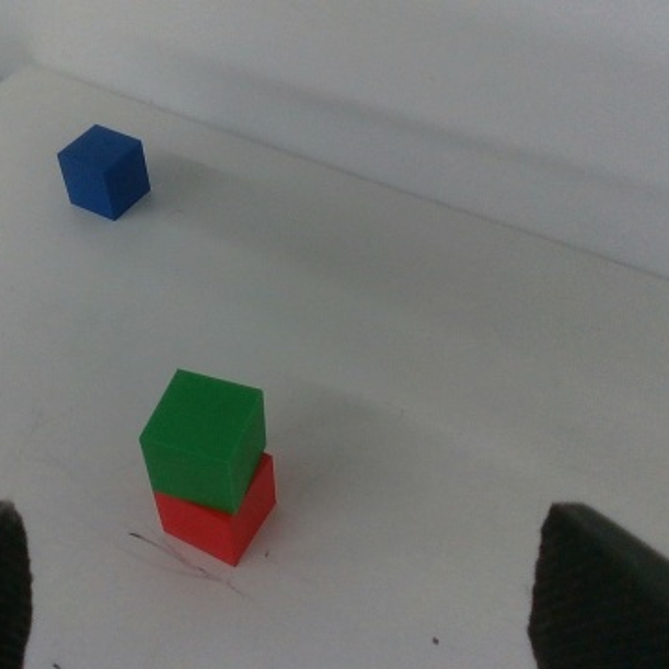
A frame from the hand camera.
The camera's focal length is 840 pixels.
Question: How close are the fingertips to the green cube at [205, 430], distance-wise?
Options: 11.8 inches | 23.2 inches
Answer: 11.8 inches

